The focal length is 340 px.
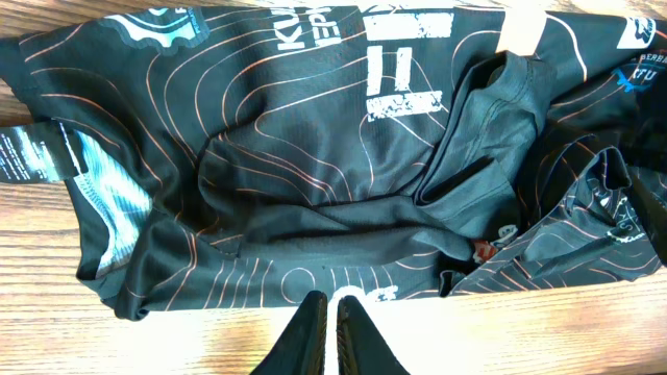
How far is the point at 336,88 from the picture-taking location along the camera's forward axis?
16.7cm

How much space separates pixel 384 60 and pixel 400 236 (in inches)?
4.12

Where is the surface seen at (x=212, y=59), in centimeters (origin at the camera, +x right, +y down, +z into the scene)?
(-5.9, -6.1, 16.1)

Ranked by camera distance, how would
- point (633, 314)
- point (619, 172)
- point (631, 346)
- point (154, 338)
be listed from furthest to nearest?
1. point (631, 346)
2. point (633, 314)
3. point (154, 338)
4. point (619, 172)

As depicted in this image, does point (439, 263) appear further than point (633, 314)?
No

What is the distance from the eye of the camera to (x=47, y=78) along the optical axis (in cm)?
14.1

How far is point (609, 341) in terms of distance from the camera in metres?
0.37

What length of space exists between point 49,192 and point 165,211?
0.07 meters

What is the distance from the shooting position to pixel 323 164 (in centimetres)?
18.7

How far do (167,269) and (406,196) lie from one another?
5.91 inches

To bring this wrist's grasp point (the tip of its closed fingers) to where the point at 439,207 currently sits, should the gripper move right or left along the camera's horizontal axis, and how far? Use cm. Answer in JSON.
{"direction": "right", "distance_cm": 6.6}

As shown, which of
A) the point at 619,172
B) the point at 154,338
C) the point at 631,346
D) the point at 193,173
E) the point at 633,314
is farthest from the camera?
the point at 631,346

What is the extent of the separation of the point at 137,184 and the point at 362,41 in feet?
0.47

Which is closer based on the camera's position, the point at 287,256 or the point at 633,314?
the point at 287,256

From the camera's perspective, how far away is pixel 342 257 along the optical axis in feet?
0.67

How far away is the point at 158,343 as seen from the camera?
24.4cm

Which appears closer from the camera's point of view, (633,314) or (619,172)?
(619,172)

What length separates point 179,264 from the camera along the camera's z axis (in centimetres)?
19.9

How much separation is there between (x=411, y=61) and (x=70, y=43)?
0.16 metres

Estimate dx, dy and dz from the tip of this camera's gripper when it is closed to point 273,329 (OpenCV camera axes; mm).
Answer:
(-46, 75, 166)

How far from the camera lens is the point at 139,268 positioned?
0.616 ft

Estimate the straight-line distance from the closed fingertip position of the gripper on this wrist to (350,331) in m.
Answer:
0.03

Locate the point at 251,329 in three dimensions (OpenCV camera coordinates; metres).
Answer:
(-0.063, 0.107, 0.256)

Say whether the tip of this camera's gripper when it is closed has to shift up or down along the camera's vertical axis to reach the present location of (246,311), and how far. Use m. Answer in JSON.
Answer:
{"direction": "down", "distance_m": 0.057}

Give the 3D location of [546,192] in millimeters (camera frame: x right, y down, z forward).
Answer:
(132, 2, 209)

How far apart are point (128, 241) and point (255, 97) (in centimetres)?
11.9

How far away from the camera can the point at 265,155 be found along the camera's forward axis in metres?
0.18
